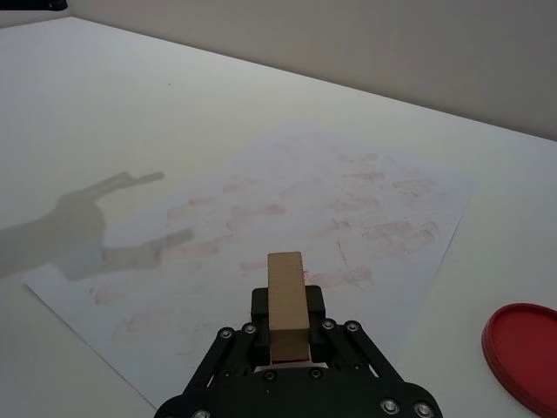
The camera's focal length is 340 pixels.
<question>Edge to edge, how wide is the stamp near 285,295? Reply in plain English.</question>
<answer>18 mm wide.</answer>
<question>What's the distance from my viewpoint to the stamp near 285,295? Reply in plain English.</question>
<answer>161 mm or so.</answer>
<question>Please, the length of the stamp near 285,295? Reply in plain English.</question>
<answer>It comes to about 53 mm.</answer>
